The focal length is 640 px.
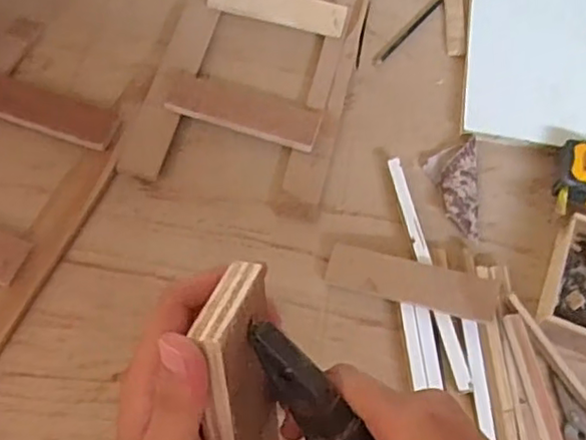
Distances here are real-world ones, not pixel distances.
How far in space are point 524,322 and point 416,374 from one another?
0.135 meters

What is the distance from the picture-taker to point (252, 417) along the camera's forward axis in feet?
0.966

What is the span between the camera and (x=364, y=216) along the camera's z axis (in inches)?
31.38

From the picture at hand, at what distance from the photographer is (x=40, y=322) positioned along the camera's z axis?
2.354 feet

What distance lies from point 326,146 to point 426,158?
0.426 ft

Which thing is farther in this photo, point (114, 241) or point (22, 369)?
point (114, 241)

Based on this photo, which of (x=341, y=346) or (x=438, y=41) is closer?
(x=341, y=346)

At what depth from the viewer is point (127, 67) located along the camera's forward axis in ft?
2.936

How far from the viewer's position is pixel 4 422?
0.670 meters

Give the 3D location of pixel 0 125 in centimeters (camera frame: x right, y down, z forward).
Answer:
(-37.7, -12.1, 82.6)

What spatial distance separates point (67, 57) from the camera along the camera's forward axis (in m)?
0.889

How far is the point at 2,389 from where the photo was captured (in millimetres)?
684

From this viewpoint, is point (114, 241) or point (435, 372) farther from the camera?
point (114, 241)

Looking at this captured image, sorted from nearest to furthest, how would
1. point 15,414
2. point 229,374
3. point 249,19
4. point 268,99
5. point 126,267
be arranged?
1. point 229,374
2. point 15,414
3. point 126,267
4. point 268,99
5. point 249,19

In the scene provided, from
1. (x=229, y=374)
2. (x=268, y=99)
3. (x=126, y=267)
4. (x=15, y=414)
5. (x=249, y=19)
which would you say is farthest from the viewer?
(x=249, y=19)

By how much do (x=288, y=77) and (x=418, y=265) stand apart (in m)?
0.325

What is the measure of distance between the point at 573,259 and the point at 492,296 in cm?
11.5

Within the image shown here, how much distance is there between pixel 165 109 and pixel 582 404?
598 millimetres

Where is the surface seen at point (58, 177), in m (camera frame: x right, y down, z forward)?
(-0.294, -0.053, 0.806)

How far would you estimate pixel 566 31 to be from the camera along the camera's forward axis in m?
0.939

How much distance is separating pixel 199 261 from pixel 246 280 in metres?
0.496

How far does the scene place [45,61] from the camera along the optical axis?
873mm

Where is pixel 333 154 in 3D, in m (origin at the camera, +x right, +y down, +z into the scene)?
(0.051, -0.084, 0.824)
